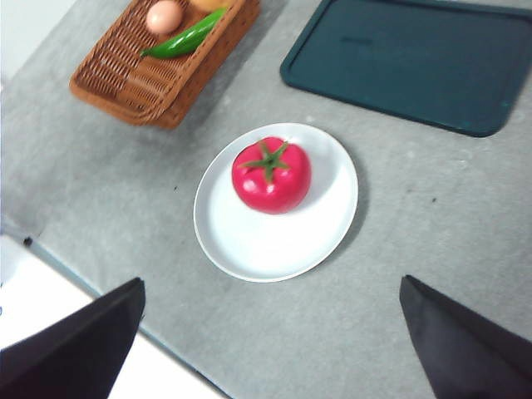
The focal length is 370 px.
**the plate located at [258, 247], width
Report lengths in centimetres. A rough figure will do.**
19 cm.

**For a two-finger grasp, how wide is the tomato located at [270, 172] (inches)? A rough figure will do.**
3 in.

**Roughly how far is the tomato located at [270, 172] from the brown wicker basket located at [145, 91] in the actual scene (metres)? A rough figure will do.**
0.30 m.

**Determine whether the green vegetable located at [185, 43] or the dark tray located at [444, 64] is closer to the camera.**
The dark tray.

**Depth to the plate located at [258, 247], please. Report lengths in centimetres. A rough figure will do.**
40 cm.

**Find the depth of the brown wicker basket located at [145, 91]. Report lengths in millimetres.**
557 mm.

